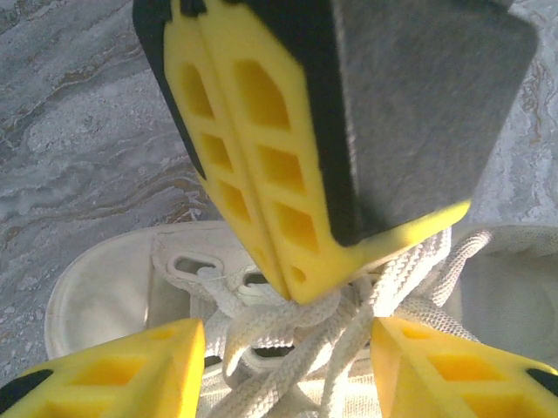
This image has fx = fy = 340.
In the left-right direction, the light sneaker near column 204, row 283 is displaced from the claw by 3.1cm to the left.
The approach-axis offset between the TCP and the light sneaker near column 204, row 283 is 3.3cm.
